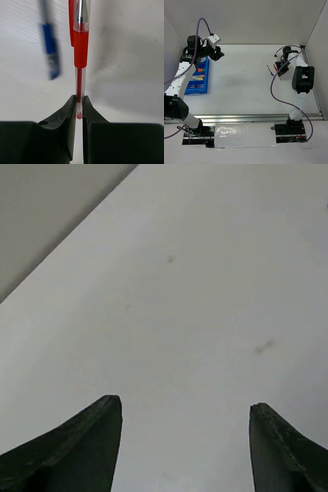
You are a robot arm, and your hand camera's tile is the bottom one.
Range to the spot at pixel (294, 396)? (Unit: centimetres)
about 43.4 cm
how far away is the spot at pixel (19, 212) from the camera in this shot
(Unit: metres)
about 0.525 m
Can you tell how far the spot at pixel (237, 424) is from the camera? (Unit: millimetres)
about 435 mm
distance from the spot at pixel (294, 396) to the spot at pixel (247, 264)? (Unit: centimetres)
about 17.2 cm
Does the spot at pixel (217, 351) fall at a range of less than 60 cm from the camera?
yes
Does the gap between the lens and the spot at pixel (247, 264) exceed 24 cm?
yes
